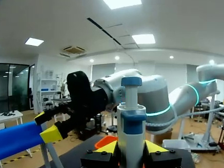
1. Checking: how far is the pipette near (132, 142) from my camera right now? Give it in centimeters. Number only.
8.3
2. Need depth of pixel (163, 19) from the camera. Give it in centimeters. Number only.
182.1
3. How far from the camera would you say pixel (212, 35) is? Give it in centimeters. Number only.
161.3
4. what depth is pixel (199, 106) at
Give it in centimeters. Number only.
321.9
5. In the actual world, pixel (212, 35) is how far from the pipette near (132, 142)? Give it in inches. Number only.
122.6
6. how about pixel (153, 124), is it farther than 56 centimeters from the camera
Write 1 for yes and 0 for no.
0
